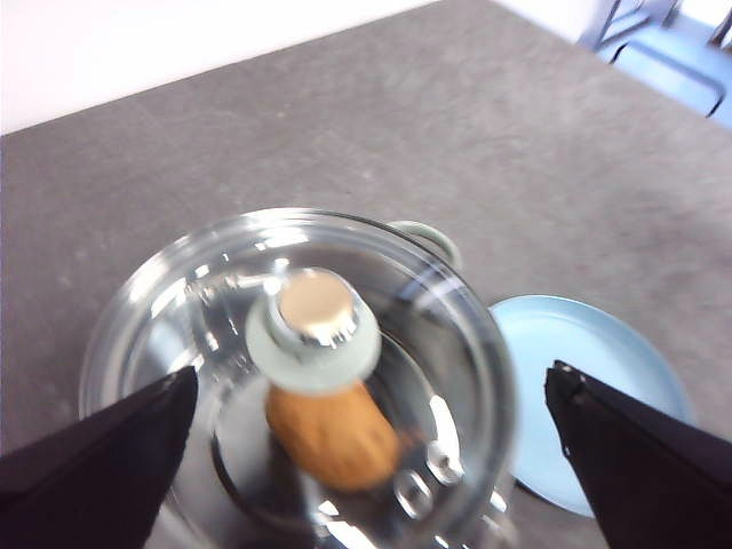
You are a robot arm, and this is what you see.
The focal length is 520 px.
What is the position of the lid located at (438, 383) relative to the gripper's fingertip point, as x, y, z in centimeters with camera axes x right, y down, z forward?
(4.6, 5.2, 24.3)
